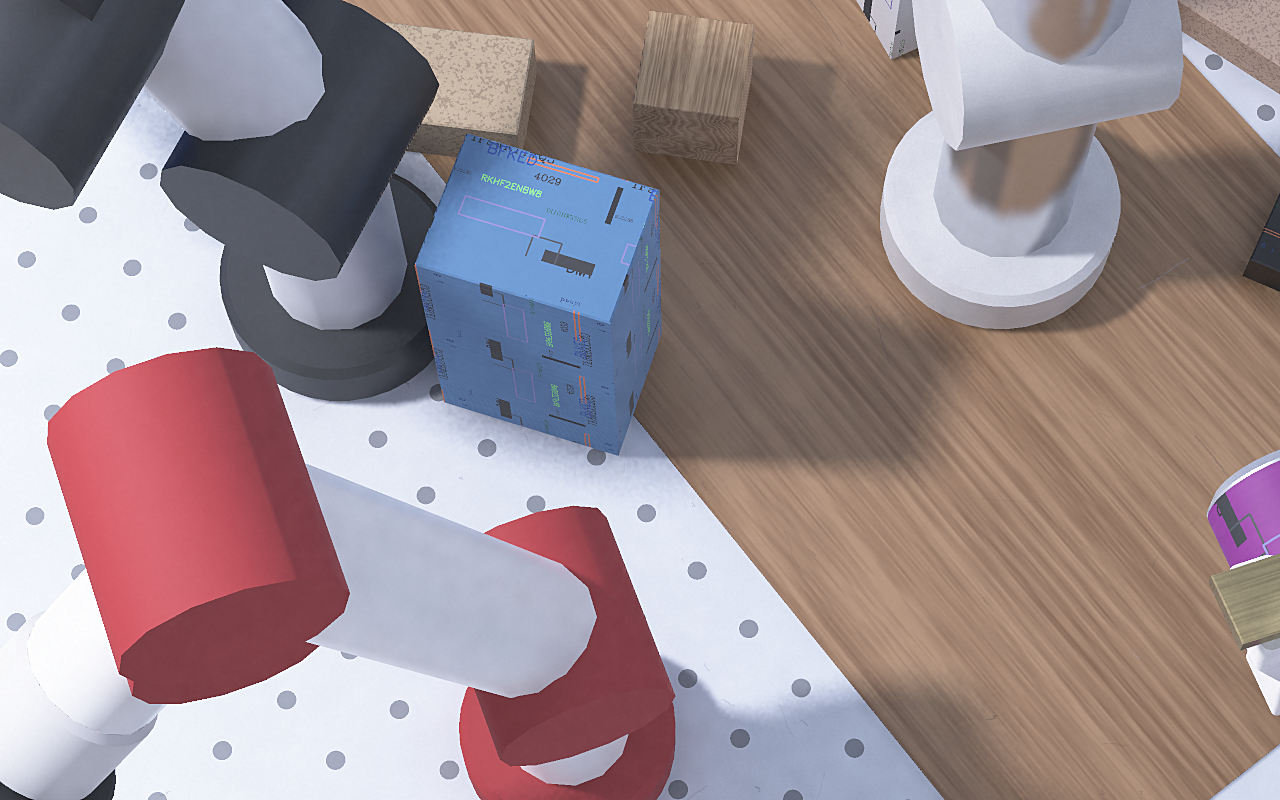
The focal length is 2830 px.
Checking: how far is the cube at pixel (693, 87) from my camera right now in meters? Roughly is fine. 1.3 metres
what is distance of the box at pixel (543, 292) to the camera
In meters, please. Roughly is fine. 1.2 metres
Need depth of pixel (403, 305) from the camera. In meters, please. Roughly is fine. 1.3 metres
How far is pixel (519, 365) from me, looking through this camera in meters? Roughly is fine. 1.3 metres
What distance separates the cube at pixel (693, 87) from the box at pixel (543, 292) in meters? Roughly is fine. 0.2 metres
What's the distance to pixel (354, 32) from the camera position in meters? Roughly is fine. 1.2 metres
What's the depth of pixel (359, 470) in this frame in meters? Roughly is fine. 1.3 metres
